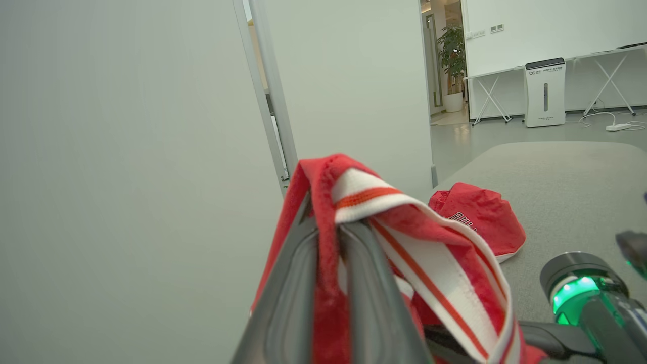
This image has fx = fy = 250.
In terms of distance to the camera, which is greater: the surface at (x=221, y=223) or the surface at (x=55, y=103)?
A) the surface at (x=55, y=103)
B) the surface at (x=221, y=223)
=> B
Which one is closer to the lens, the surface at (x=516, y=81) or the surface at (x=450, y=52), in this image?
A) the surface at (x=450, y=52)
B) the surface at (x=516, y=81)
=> B
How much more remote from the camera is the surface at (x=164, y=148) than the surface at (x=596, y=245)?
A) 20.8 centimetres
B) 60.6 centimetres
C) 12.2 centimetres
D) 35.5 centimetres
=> C
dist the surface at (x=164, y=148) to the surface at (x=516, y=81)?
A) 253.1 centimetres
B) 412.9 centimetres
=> B
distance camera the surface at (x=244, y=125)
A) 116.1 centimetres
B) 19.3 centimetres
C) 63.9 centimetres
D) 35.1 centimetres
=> C
